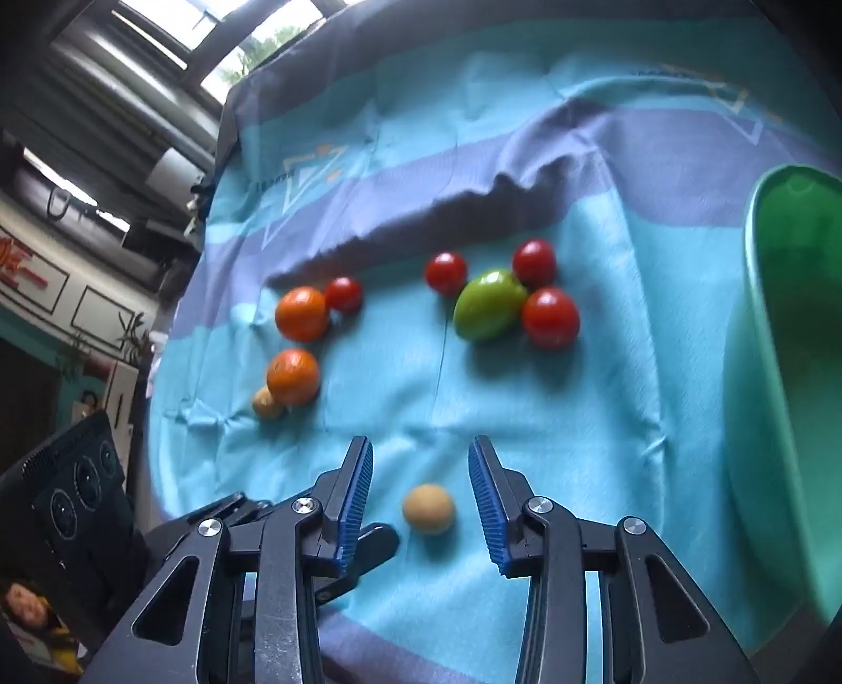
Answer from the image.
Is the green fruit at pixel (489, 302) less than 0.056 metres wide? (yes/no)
yes
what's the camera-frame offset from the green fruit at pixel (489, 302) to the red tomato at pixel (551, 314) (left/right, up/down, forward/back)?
right by 0.026 metres, then down by 0.008 metres, then back by 0.018 metres
